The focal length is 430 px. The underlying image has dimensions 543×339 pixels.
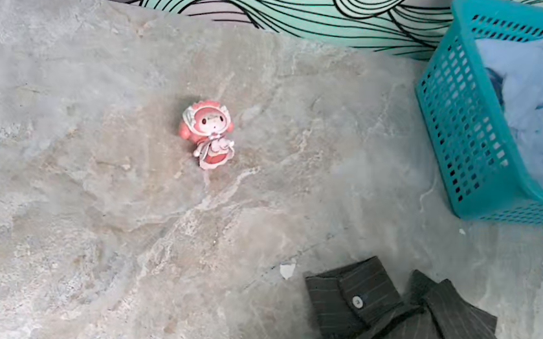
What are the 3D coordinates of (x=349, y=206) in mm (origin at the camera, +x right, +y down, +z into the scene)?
(81, 43, 533)

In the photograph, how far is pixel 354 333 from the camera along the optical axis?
1.476 ft

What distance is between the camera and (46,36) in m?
0.455

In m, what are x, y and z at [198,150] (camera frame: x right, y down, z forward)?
(-0.076, -0.018, 0.450)

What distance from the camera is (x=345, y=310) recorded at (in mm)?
460

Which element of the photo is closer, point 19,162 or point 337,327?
point 19,162

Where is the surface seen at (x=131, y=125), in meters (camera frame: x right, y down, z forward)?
(-0.146, -0.044, 0.450)

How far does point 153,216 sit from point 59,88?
0.161 meters

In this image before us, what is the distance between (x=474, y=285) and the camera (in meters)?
0.560

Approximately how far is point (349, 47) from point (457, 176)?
0.213 meters

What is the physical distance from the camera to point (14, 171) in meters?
0.364

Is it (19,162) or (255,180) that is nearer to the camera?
(19,162)

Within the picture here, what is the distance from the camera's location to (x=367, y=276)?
1.603 ft

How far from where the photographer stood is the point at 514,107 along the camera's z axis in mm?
673

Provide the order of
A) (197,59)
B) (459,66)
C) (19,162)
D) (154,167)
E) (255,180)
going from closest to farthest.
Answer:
(19,162) → (154,167) → (255,180) → (197,59) → (459,66)

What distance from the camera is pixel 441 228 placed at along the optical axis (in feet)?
1.913

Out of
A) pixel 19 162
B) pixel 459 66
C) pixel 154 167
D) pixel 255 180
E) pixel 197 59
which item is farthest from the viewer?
pixel 459 66

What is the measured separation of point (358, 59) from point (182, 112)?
30.3 cm

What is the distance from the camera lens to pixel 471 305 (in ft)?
1.741

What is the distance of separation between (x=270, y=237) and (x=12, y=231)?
10.00 inches

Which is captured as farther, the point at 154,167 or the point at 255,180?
the point at 255,180

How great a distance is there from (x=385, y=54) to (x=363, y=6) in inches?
2.96

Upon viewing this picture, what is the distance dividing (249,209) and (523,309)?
1.128 feet
